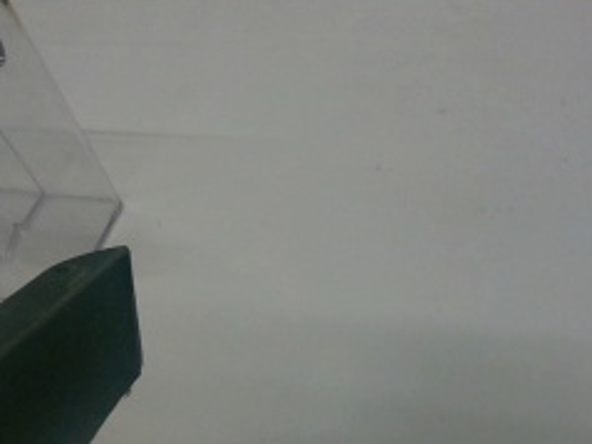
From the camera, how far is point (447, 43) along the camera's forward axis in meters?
0.31

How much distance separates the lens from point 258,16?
0.36 meters

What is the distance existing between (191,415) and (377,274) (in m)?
0.09

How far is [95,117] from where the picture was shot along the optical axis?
31.0 centimetres

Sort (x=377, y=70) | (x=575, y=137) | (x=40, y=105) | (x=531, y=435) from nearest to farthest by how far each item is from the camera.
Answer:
1. (x=531, y=435)
2. (x=40, y=105)
3. (x=575, y=137)
4. (x=377, y=70)

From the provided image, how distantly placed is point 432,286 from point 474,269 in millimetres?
19

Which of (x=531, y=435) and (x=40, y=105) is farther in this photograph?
(x=40, y=105)

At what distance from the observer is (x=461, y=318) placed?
0.20m

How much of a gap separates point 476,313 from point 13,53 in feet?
0.62

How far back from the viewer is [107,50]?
1.171 feet

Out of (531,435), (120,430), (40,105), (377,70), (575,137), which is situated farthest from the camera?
(377,70)

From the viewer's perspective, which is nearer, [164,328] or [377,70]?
[164,328]

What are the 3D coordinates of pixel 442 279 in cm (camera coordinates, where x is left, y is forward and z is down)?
(-5.8, 20.9, 2.3)

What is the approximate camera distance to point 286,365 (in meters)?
0.20

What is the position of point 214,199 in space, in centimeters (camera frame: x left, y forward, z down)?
(3.7, 25.5, -1.0)

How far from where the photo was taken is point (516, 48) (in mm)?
302

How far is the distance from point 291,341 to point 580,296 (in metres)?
0.11

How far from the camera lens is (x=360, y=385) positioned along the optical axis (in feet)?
0.61

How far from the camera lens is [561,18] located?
31.5cm

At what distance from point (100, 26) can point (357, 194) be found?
0.24 meters

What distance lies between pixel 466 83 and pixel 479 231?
0.10 meters

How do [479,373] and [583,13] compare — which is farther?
[583,13]

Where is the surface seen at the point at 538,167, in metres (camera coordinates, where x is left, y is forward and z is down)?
(-0.113, 0.241, -0.025)
